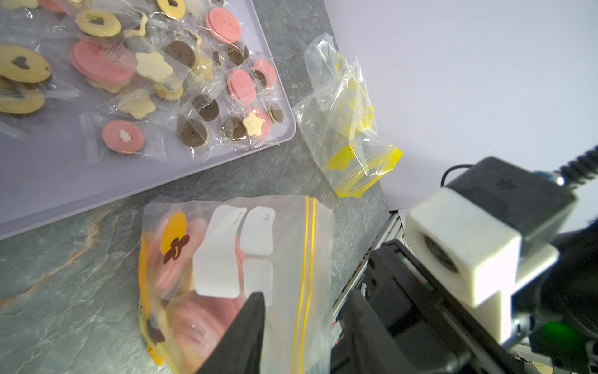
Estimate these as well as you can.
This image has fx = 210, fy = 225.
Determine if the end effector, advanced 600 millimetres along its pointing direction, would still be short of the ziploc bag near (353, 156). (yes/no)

no

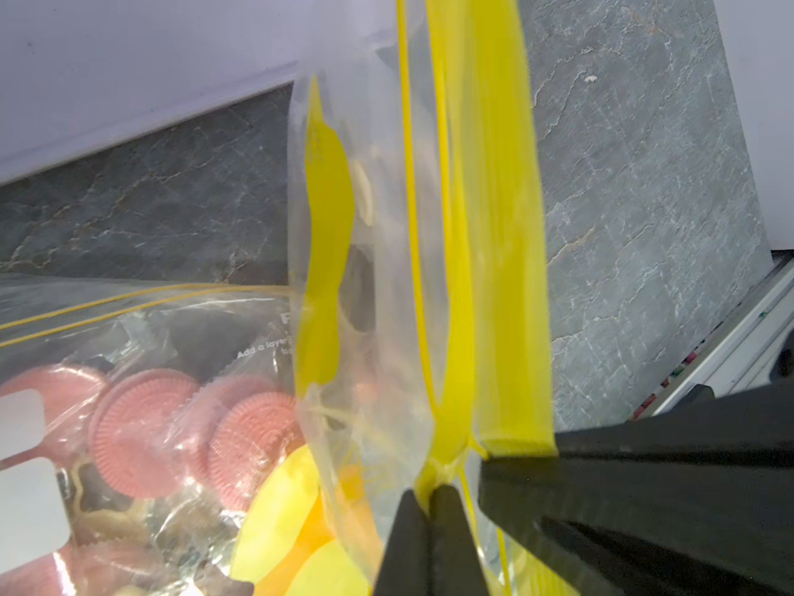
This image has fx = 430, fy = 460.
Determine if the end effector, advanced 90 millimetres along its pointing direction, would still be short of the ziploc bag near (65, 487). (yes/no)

no

